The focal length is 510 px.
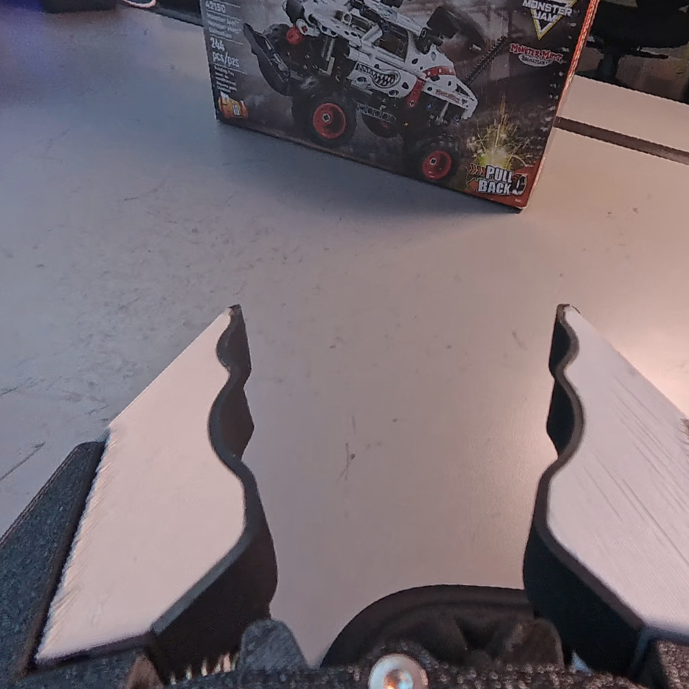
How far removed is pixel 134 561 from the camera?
71 mm

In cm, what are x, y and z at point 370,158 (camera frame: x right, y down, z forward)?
(2.4, -14.1, 39.2)

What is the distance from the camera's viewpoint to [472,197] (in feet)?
1.239

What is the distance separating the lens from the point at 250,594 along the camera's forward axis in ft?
0.239

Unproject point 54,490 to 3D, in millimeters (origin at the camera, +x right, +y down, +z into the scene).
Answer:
(-43, 22, 83)

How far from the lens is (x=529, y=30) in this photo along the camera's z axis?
29.2cm

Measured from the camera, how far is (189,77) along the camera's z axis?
49.9 cm

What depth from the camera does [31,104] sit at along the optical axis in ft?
1.439

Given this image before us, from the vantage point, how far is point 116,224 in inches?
13.06

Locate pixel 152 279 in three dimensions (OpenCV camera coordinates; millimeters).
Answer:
(-102, -35, 296)

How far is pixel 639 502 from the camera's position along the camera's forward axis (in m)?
0.071

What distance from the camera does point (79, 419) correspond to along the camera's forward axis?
23.1 centimetres
